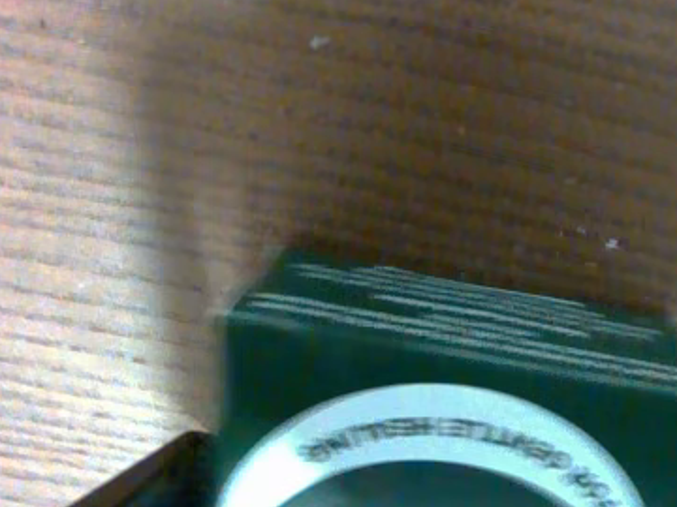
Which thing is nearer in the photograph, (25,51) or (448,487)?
(448,487)

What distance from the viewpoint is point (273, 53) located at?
86mm

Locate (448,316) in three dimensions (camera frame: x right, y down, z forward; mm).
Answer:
(14, 8, 78)

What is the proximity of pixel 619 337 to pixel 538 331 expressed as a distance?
0.01 m

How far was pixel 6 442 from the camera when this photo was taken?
0.12 metres

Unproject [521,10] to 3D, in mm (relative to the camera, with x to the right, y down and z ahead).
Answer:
(25, -33, 78)

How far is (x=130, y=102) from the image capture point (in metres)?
0.09

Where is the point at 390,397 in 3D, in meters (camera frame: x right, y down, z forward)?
(0.006, 0.016, 0.070)

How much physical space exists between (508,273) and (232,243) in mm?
42

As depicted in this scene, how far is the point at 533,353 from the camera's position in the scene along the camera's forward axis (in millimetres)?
71

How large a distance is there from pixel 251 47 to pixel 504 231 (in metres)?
0.04

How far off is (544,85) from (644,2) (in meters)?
0.02

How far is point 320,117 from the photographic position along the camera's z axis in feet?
0.29

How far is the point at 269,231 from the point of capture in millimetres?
95

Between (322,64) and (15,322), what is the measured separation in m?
0.07

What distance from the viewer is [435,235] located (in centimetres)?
9.1

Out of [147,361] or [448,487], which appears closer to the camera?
[448,487]

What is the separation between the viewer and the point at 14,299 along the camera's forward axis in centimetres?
10.6

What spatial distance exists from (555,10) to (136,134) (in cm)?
6.2

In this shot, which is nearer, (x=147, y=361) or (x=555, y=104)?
(x=555, y=104)

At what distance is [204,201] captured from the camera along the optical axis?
9.5 cm
